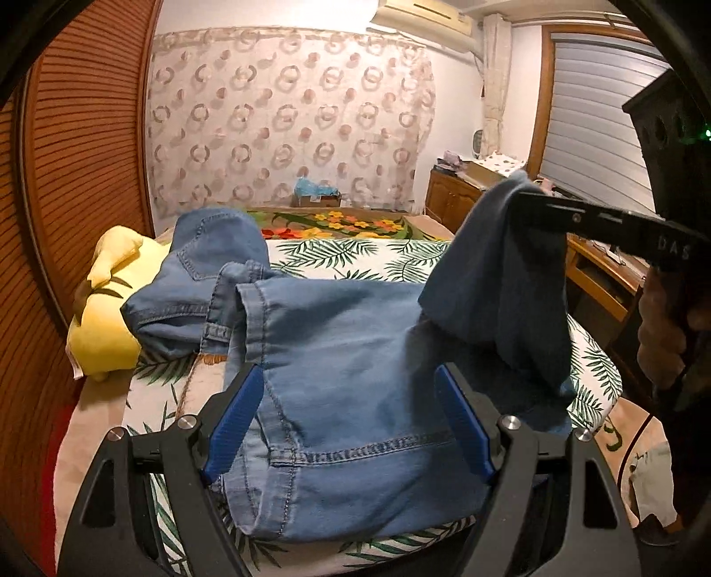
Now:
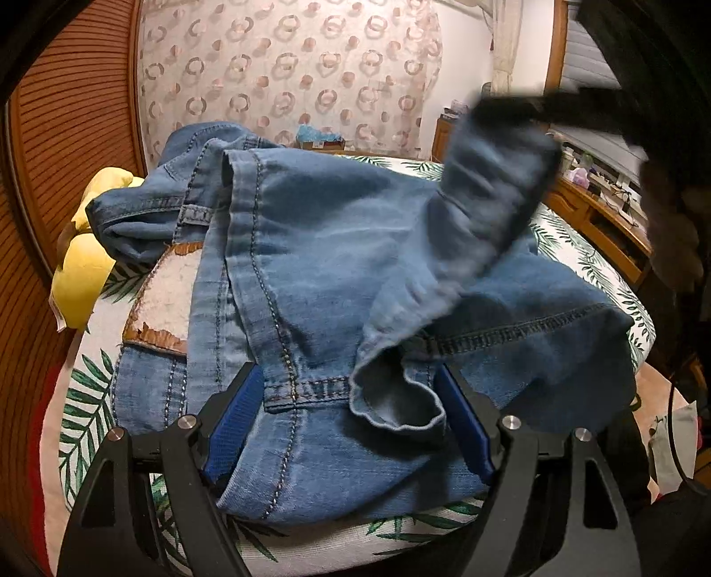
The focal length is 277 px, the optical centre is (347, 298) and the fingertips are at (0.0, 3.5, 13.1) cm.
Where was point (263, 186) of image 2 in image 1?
[268, 322]
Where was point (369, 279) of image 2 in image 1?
[349, 385]
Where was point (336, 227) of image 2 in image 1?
[323, 340]
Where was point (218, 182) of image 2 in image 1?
[233, 306]
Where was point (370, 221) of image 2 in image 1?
[351, 330]
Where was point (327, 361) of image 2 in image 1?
[318, 444]
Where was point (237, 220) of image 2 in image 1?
[250, 349]
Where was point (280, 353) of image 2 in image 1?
[284, 437]
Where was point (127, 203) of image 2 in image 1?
[155, 309]
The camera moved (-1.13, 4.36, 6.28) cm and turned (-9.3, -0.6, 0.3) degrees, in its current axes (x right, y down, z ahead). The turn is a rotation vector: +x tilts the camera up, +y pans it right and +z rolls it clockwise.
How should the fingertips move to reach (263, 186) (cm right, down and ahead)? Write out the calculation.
Match in image 1: (268, 322)
Lens distortion: too large to triangulate
Depth by eye ≈ 12.9 cm
Right of the camera ≈ -4.3 cm
Down from the camera ≈ -5.8 cm
Offset = (right, down, depth) - fingertips = (-4.3, -5.8, 12.9) - (0.0, 3.5, 13.1) = (-4.3, -9.3, -0.2) cm
If I closed now, would that point be between the fingertips? no
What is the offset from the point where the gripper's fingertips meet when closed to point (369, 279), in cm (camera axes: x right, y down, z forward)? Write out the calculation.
Match in image 1: (349, 385)
Lens distortion: too large to triangulate
Depth by eye ≈ 14.3 cm
Right of the camera = (x - centre x) × depth / focal length = (369 - 347) × 14.3 / 277 = 1.1 cm
Down from the camera = (y - centre y) × depth / focal length = (279 - 298) × 14.3 / 277 = -1.0 cm
Offset = (right, down, depth) - fingertips = (1.1, -1.0, 14.3) - (0.0, 3.5, 13.1) = (1.1, -4.5, 1.2) cm
If I closed now, would that point be between the fingertips? no
